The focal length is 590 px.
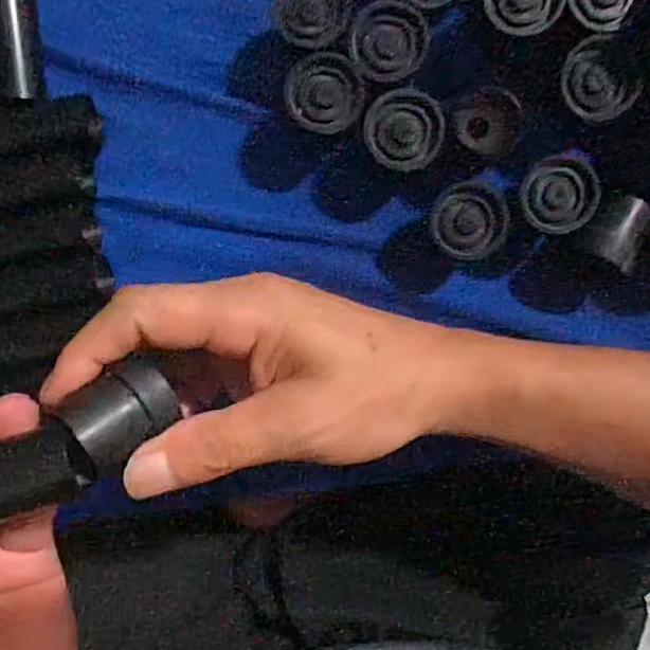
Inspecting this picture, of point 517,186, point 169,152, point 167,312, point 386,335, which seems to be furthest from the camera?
point 169,152

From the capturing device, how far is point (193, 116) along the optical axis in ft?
0.98

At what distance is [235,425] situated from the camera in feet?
0.66

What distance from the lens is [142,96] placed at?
29.5 cm

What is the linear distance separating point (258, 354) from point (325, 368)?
0.077 ft

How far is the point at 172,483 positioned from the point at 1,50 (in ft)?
0.75

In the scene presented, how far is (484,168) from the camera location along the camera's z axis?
27.7 cm

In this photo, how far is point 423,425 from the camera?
0.727ft

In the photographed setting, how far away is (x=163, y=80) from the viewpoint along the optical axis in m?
0.29

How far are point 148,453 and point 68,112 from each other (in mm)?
190

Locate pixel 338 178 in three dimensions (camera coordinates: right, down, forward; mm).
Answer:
(7, -76, 303)

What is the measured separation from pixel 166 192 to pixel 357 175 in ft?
0.33

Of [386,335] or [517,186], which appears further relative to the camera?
[517,186]

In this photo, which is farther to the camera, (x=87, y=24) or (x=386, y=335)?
(x=87, y=24)

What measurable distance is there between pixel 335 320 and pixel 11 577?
15.7 centimetres

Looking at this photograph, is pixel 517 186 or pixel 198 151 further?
pixel 198 151

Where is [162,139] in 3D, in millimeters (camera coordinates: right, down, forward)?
(-83, -95, 301)

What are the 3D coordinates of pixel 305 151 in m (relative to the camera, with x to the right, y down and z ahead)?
(-0.010, -0.089, 0.303)

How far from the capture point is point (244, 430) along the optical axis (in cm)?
20.0

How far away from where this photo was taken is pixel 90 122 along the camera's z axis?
0.30 metres

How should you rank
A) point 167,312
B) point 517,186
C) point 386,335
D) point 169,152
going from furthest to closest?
point 169,152 > point 517,186 > point 386,335 > point 167,312

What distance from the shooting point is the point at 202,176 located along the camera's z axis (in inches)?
12.05

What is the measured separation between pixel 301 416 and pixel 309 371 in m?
0.02
